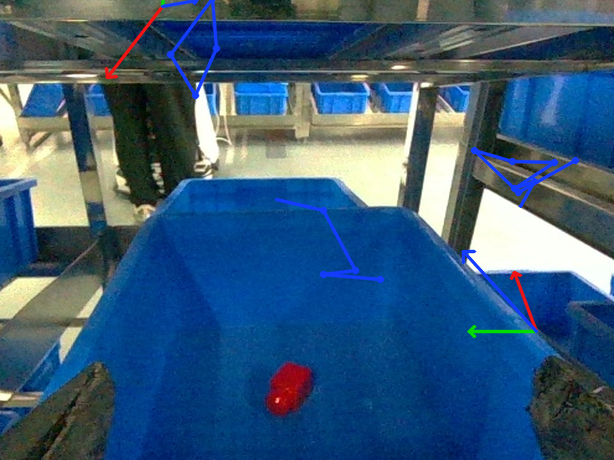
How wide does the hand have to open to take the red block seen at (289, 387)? 5.0 centimetres
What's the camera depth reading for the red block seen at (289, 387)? 53.0 centimetres
